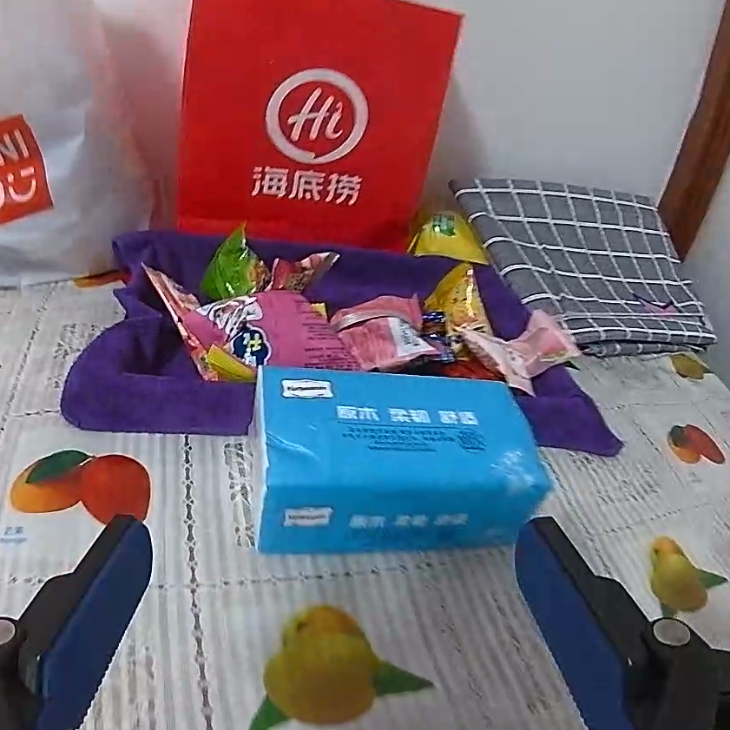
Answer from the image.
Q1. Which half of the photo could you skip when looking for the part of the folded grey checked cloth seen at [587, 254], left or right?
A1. left

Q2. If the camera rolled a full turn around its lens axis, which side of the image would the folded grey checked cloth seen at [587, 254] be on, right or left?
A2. right

